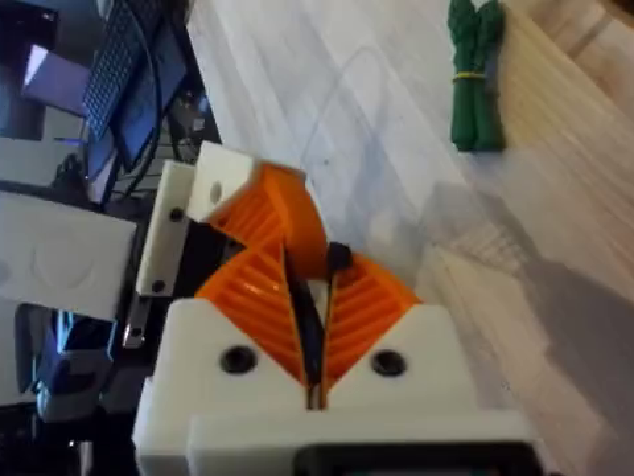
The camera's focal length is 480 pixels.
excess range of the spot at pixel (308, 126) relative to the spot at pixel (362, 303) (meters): 0.316
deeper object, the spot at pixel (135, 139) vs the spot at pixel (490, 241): spot at pixel (135, 139)
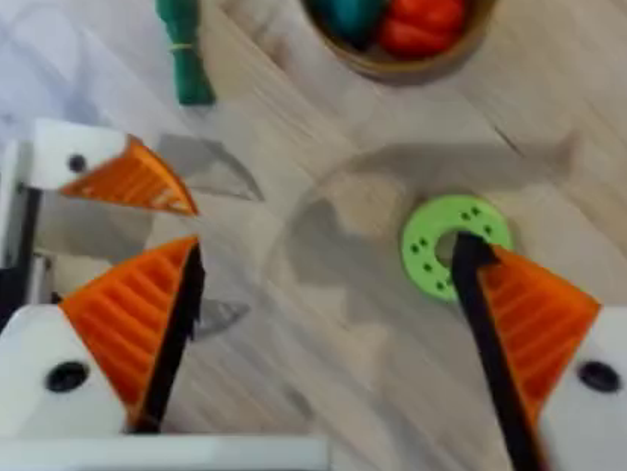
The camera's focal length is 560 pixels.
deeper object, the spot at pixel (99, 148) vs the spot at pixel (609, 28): spot at pixel (609, 28)
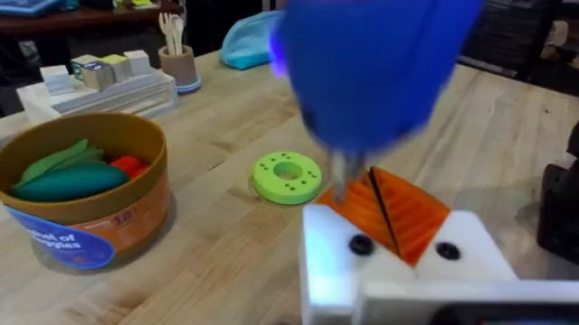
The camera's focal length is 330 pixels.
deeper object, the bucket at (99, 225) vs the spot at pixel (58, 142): spot at pixel (58, 142)
